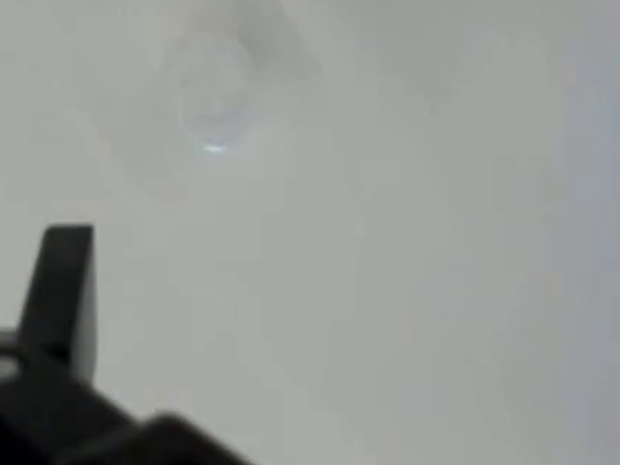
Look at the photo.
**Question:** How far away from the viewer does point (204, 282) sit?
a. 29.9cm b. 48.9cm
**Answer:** a.

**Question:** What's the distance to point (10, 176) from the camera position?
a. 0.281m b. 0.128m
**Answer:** a.

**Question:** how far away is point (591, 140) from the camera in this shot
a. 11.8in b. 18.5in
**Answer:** a.

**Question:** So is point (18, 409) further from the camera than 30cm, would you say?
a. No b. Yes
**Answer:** a.

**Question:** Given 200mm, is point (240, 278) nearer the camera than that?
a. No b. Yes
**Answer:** a.

